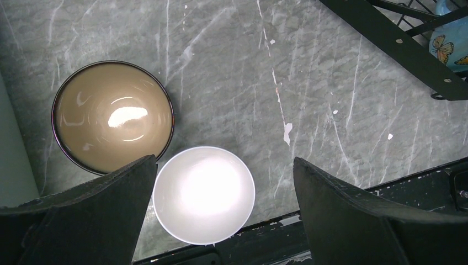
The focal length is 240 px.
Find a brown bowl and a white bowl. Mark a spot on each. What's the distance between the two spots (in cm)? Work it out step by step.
Brown bowl: at (112, 111), depth ~ 29.6 cm
White bowl: at (203, 191), depth ~ 32.5 cm
Difference across the image ~ 15.3 cm
Depth difference = 32.5 - 29.6 = 2.9 cm
Straight-line distance = sqrt(difference across the image**2 + depth difference**2) = sqrt(15.3**2 + 2.9**2) = 15.6 cm
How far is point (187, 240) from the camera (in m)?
0.28
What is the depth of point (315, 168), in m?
0.12
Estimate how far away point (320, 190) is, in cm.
10.2
